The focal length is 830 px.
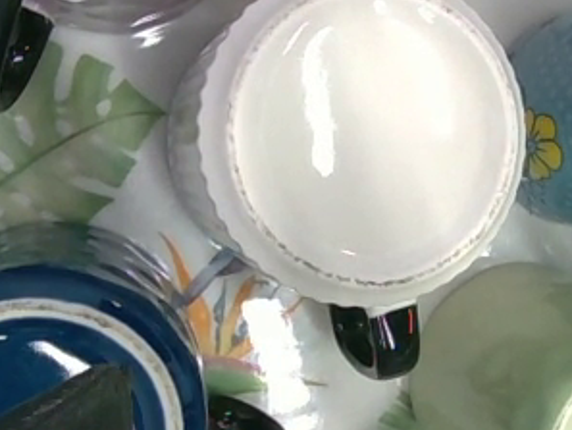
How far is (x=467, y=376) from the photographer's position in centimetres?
27.2

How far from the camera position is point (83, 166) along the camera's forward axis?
0.284 m

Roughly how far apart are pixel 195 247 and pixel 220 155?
0.100 meters

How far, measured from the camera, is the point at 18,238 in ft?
0.832

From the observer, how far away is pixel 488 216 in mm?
211

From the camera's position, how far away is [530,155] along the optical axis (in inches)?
10.93

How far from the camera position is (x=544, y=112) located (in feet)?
0.885

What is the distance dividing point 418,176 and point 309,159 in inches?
1.11

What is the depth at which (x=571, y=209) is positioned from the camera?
0.919ft

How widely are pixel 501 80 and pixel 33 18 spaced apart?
13.7 cm

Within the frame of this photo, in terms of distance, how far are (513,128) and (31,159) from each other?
0.511ft

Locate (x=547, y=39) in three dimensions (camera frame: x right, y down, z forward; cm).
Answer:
(8.9, -6.0, 27.9)

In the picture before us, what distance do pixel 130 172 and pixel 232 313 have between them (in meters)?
0.059

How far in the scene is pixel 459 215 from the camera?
21.0cm

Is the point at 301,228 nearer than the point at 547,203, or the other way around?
the point at 301,228

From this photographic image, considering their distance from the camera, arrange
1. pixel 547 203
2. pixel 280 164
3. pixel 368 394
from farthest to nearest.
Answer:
pixel 368 394
pixel 547 203
pixel 280 164

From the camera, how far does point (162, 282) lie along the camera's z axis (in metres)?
0.263

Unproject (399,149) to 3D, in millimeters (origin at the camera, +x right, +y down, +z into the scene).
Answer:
(28, -16, 205)

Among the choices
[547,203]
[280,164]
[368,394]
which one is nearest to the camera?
[280,164]

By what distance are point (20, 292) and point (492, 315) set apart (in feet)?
0.513

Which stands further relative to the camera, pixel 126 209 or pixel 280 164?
pixel 126 209

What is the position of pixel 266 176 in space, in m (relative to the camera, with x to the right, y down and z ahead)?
(-0.004, -0.009, 0.198)

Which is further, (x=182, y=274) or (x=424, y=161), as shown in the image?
(x=182, y=274)
